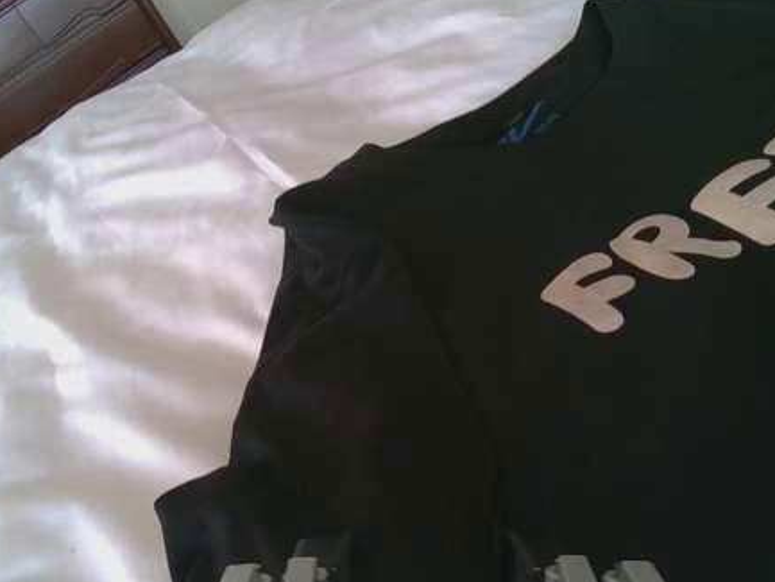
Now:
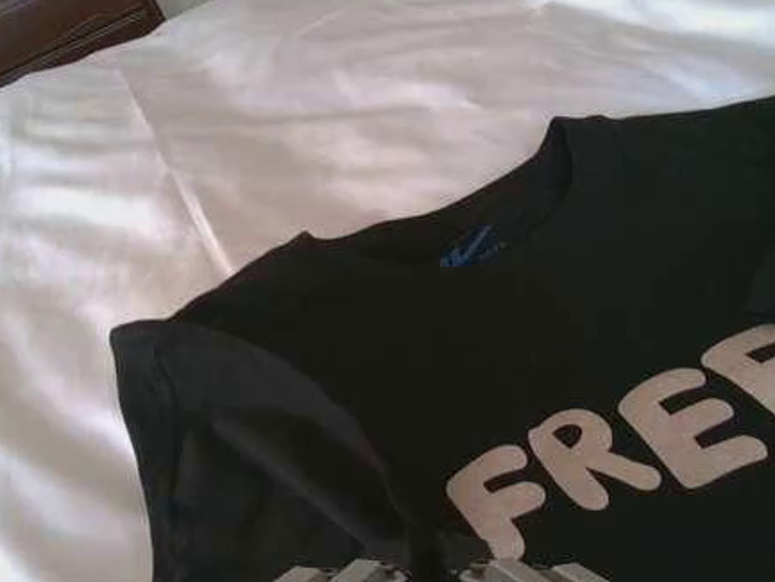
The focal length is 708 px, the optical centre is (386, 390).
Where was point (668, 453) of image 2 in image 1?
[744, 225]
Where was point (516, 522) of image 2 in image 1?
[612, 303]
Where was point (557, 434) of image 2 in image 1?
[637, 236]
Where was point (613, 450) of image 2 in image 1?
[692, 235]
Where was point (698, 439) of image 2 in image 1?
[772, 206]
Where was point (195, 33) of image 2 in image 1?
[225, 35]
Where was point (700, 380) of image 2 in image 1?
[766, 164]
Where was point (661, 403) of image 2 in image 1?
[731, 190]
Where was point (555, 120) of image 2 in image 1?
[589, 3]
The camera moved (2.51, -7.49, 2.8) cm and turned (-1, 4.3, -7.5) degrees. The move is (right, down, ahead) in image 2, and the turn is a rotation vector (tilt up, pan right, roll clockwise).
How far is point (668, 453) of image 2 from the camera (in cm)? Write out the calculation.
Match in image 1: (744, 225)
Lens distortion: small
With the camera's turn undone = (744, 225) rotated by (1, -4.3, 7.5) degrees = (699, 261)
Shift in y = 261 - 453 = -192 px
Pixels from centre = 261 - 390 = -129 px
Depth = (focal length * move down - pixels from centre * move ahead) / shift = (708 * (-7.49) - (-129) * 2.8) / (-192) = (-5302.92 - (-361.2)) / (-192) = -4941.72 / (-192) = 25.7 cm
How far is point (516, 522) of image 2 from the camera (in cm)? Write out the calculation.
Match in image 1: (612, 303)
Lens distortion: small
With the camera's turn undone = (612, 303) rotated by (1, -4.3, 7.5) degrees = (565, 319)
Shift in y = 319 - 522 = -203 px
Pixels from centre = 319 - 390 = -71 px
Depth = (focal length * move down - pixels from centre * move ahead) / shift = (708 * (-7.49) - (-71) * 2.8) / (-203) = (-5302.92 - (-198.8)) / (-203) = -5104.12 / (-203) = 25.1 cm
